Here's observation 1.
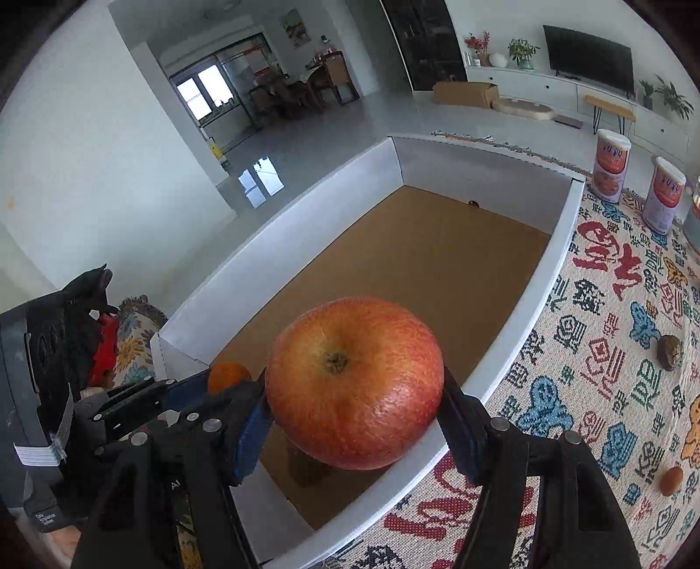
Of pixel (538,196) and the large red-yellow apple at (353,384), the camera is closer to the large red-yellow apple at (353,384).
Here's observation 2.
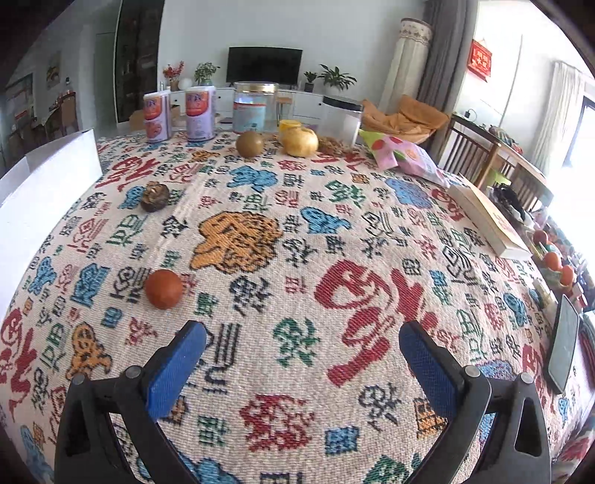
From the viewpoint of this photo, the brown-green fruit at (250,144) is 33.9 cm away.
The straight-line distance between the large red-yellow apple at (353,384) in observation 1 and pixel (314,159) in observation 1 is 242.8 cm.
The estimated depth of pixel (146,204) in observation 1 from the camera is 127.8 cm.
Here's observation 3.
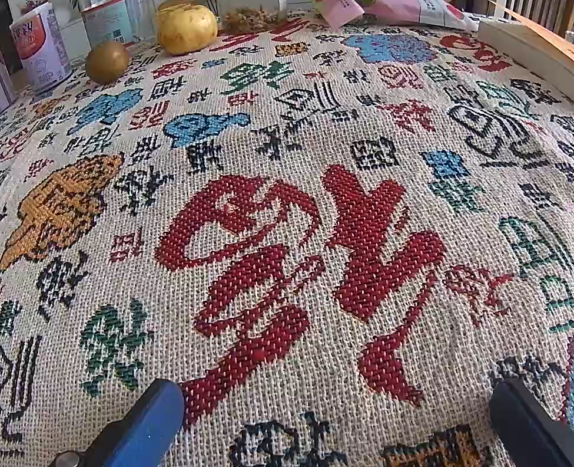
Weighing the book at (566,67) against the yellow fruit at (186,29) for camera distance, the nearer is the book.
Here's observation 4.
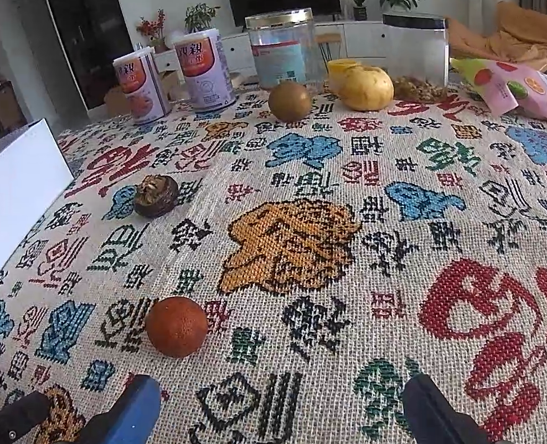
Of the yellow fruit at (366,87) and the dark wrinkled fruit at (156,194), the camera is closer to the dark wrinkled fruit.
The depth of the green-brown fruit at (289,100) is 36.1 cm.
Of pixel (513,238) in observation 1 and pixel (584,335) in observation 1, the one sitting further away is pixel (513,238) in observation 1.
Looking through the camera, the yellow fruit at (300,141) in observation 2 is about 36.2 cm away.
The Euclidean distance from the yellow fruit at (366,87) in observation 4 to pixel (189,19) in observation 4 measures 283.9 cm.
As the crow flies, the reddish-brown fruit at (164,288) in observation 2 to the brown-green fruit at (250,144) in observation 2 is 28.3 cm.
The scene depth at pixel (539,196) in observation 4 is 22.1 cm.
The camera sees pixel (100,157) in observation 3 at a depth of 22.3 cm.
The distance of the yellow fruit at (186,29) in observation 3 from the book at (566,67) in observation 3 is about 37.0 cm.
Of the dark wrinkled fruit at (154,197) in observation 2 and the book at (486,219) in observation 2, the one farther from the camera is the book.
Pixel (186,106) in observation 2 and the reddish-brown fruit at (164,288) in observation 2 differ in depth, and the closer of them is the reddish-brown fruit at (164,288) in observation 2.
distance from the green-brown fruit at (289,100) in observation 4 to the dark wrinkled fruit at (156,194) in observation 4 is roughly 18.3 cm
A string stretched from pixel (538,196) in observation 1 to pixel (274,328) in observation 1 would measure 38.8 cm.
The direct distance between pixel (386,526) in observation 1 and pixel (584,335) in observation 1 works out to 27.1 cm.
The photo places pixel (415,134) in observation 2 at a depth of 145.0 cm.
